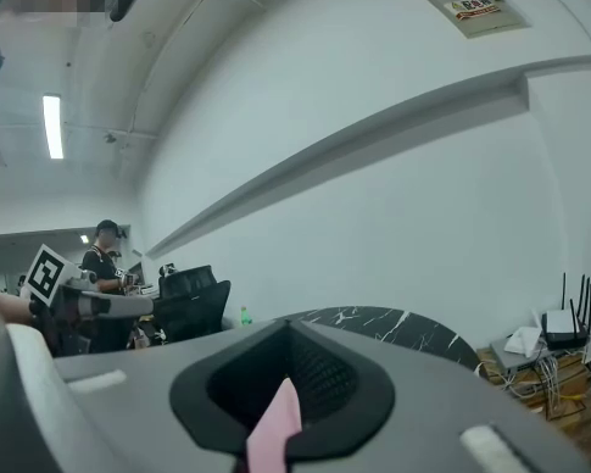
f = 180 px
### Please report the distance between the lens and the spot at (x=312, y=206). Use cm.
From the viewpoint of this photo, the spot at (x=312, y=206) is 105cm away.

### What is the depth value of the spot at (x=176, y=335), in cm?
The camera is separated from the spot at (x=176, y=335) by 97cm.

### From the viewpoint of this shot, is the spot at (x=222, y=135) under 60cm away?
Nope.

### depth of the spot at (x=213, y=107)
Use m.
The z-distance from the camera to the spot at (x=213, y=107) is 1.29m.

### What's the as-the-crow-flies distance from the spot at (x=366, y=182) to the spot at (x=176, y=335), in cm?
A string stretched from the spot at (x=366, y=182) to the spot at (x=176, y=335) would measure 145cm.

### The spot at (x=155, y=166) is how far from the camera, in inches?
The spot at (x=155, y=166) has a depth from the camera of 87in.

